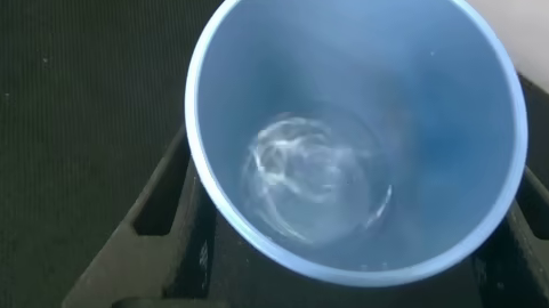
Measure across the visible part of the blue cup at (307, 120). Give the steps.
Actual size ~ 7.1 cm
Endpoints: (186, 120), (525, 120)
Size in pixels = 525 - 186 = 339 px
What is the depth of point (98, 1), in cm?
18.8
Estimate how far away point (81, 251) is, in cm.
15.8
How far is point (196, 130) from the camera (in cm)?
7.2
